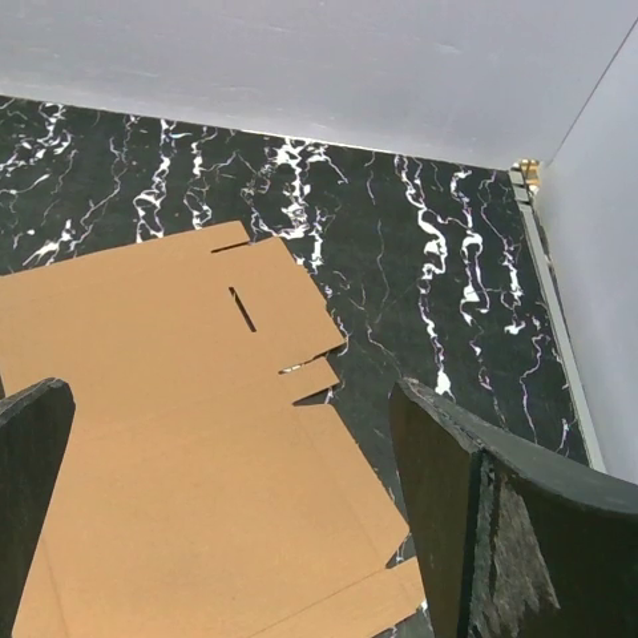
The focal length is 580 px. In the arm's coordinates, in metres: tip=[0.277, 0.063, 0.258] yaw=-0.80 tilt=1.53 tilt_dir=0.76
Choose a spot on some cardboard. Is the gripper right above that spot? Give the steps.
Cardboard: pixel (225, 528)
Going straight down, the gripper lands at: (201, 606)
Gap right in the picture ≈ 0.013 m
Gap up in the picture ≈ 0.047 m
Picture right, in the arm's axes = (cos(yaw), sin(yaw)) = (cos(-0.80), sin(-0.80)) = (0.697, -0.717)
Picture up, in the arm's axes = (-sin(yaw), cos(yaw)) = (0.717, 0.697)
Move = gap right · picture right + gap up · picture up = 0.013 · (0.697, -0.717) + 0.047 · (0.717, 0.697) = (0.043, 0.023) m
New position = tip + move = (0.277, 0.063) + (0.043, 0.023) = (0.320, 0.086) m
Length of the move = √(0.043² + 0.023²) = 0.049 m
Lined up (within 0.02 m)? 0.049 ≥ 0.02, so no
